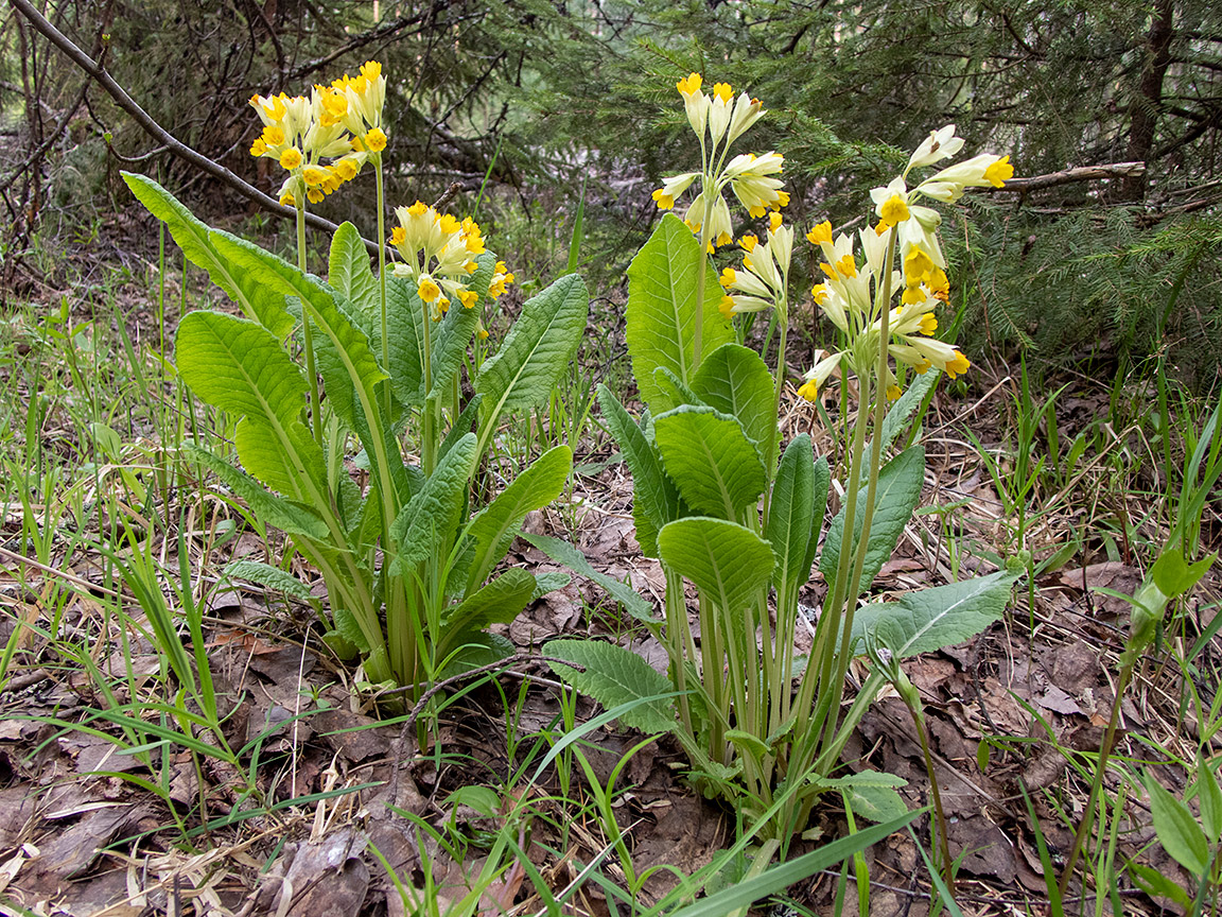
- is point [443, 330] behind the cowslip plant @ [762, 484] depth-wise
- yes
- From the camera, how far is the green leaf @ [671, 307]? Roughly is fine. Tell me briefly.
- 332 millimeters or so.
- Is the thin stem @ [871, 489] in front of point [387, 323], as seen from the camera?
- yes
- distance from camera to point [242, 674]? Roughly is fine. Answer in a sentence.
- The depth is 363 millimeters.
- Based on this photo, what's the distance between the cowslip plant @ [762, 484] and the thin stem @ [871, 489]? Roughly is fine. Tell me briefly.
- Straight line: 39 millimeters.
